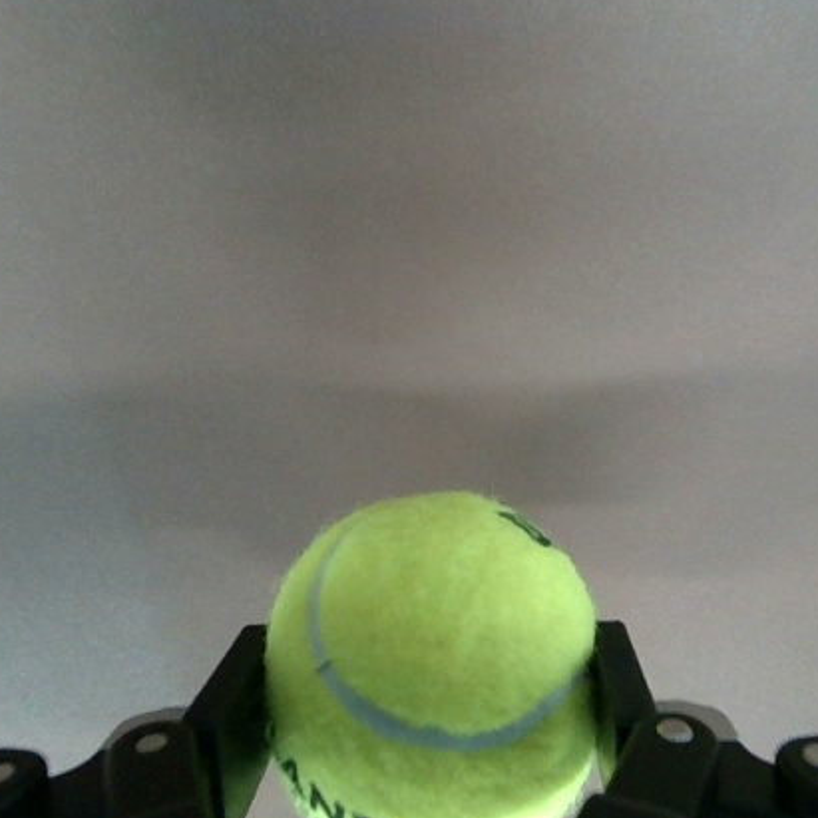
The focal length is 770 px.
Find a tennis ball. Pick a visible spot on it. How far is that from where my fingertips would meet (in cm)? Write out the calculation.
Where the fingertips would meet: pixel (433, 653), depth ≈ 16.4 cm
Tennis ball: pixel (432, 627), depth ≈ 12.6 cm
Forward = object depth − fingertip depth = 12.6 − 16.4 = -3.8 cm
Right of the fingertips ≈ 0.2 cm
Down from the fingertips ≈ -1.8 cm
Distance = √(forward² + right² + down²) = √((-3.8)² + 0.2² + (-1.8)²) = 4.2 cm
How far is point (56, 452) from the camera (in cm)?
21.1
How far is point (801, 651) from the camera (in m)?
0.24
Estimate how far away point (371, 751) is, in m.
0.12
